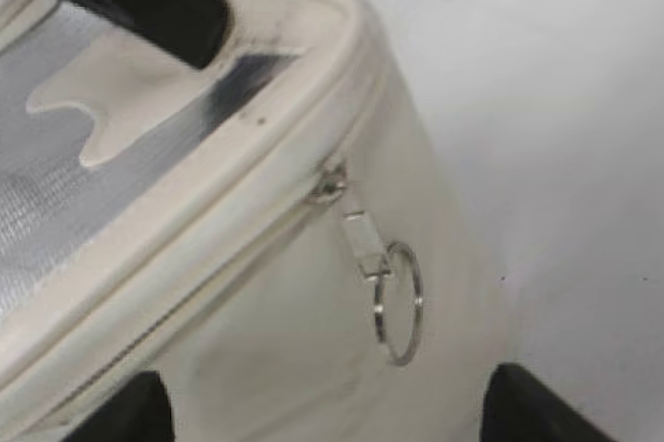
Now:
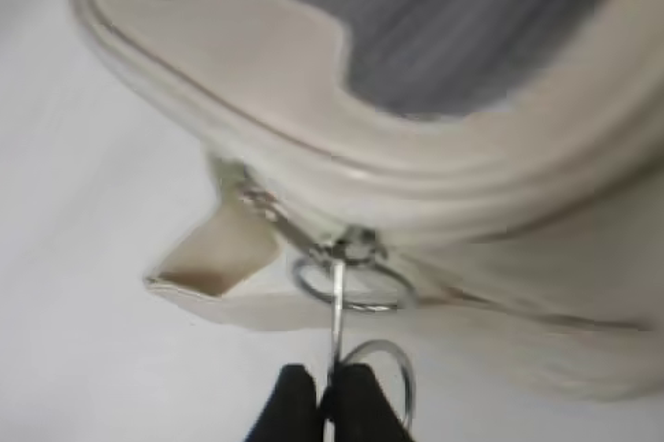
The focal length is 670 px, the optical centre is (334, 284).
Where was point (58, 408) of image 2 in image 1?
out of view
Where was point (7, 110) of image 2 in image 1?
out of view
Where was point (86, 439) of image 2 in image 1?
out of view
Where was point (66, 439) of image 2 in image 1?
out of view
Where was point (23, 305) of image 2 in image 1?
out of view
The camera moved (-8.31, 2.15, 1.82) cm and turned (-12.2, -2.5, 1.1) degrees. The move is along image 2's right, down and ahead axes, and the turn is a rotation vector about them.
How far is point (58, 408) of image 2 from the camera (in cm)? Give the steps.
In image 1: out of view, so can't triangulate
Depth ≈ 28.3 cm
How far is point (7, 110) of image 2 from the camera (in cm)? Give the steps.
In image 1: out of view, so can't triangulate
Depth ≈ 39.6 cm
